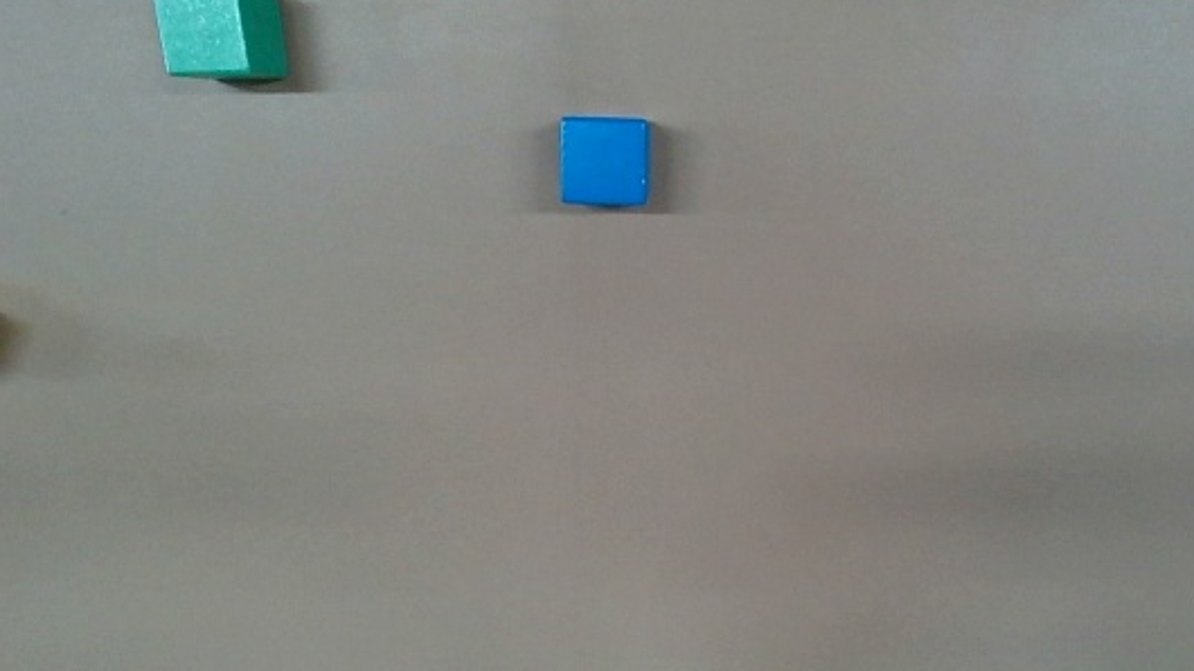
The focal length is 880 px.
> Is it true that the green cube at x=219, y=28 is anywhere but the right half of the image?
Yes
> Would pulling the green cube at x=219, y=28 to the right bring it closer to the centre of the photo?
Yes
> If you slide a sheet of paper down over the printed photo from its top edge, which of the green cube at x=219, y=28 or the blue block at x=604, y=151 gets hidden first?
The green cube
